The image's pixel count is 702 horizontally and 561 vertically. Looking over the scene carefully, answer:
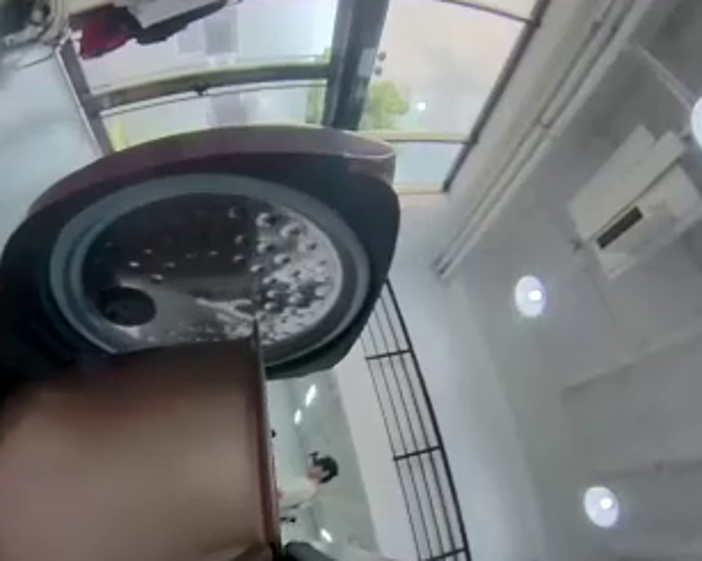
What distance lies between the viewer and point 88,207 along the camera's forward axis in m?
0.149

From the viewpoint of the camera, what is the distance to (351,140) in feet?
0.560

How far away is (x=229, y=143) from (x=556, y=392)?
19.036 feet

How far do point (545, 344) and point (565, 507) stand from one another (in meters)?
2.412

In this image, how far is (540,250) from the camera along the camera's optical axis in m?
5.143

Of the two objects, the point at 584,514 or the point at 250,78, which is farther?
the point at 584,514

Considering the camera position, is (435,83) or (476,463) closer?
(435,83)

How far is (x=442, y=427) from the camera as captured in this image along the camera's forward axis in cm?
474.9

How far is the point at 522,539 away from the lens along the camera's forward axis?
4074mm

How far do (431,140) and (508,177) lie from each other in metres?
1.056

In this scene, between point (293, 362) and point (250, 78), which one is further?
point (250, 78)

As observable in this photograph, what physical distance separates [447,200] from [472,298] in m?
1.853

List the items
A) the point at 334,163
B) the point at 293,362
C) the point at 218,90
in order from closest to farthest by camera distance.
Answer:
1. the point at 334,163
2. the point at 293,362
3. the point at 218,90

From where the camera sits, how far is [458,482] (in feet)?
14.297

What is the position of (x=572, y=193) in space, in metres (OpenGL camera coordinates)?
(2.958, 1.261, -4.582)

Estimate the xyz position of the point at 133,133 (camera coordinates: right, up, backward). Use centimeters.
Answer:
(-198.9, 153.9, -298.4)

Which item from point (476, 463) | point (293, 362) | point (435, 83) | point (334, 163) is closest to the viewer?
point (334, 163)

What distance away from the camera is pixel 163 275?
216 mm

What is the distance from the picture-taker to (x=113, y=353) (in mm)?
233

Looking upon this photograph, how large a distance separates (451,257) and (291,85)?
12.105ft

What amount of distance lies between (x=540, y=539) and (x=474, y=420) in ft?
6.905

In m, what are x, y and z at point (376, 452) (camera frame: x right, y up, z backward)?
(0.410, -2.259, -4.319)

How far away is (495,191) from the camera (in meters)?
4.743
